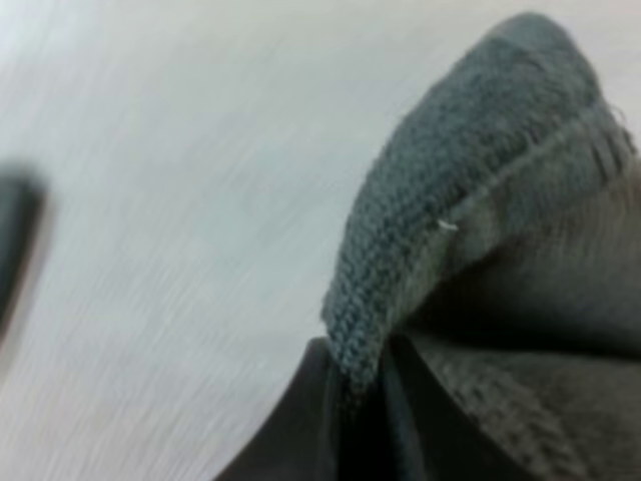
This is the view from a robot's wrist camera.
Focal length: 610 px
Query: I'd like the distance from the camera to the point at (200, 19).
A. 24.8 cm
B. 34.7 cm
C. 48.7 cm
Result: C
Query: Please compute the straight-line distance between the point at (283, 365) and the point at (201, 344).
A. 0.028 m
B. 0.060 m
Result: B
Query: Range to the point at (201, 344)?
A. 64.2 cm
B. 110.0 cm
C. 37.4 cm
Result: C
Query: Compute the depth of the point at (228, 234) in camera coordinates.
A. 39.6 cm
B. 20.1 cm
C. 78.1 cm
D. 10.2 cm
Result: A
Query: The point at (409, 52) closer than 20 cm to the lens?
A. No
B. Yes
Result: A
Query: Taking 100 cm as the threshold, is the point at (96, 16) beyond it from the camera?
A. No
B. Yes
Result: A
